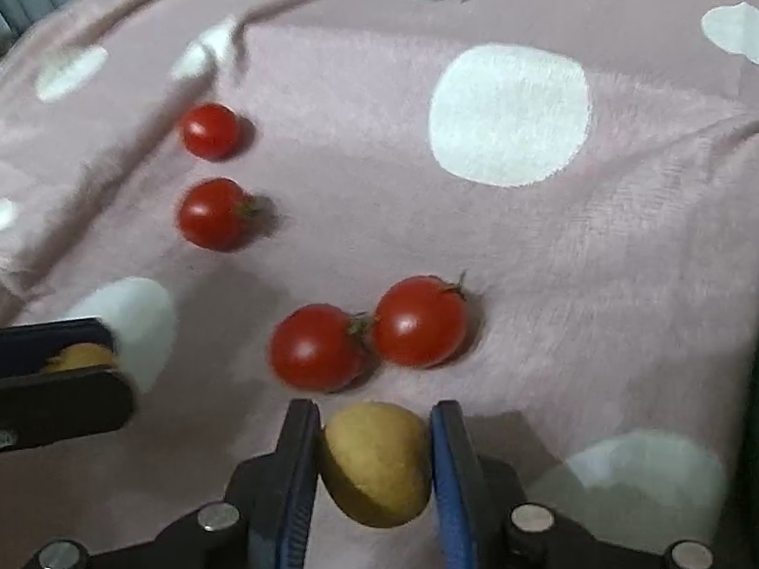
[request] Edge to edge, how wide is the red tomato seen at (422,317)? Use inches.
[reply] 1.1 inches.
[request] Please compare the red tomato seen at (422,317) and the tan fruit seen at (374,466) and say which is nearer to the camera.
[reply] The tan fruit.
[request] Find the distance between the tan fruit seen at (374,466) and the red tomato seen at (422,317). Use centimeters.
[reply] 6.0 centimeters.
